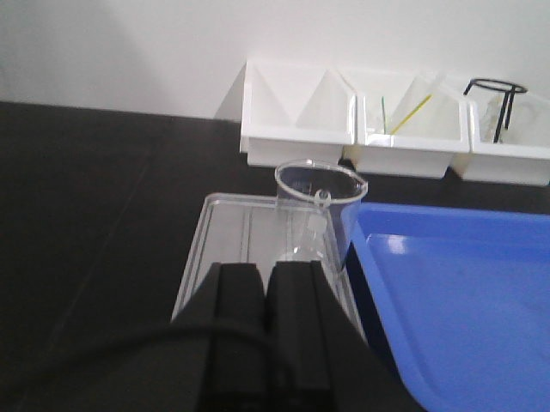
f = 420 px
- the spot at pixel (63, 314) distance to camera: 32.1 centimetres
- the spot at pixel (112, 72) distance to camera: 74.4 centimetres
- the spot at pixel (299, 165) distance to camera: 36.8 centimetres
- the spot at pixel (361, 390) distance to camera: 6.8 centimetres
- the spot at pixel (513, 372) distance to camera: 31.0 centimetres
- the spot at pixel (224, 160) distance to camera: 61.1 centimetres
